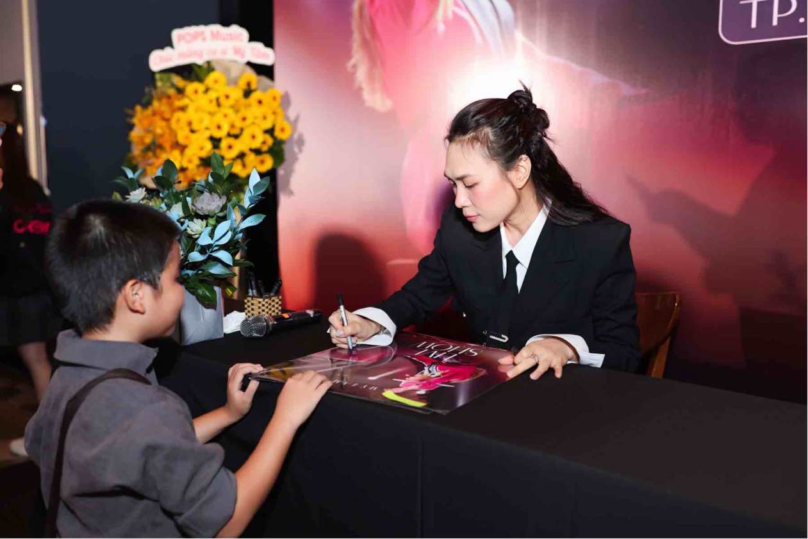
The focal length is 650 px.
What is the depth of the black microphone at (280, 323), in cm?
170.6
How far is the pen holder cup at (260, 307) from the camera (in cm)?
186.9
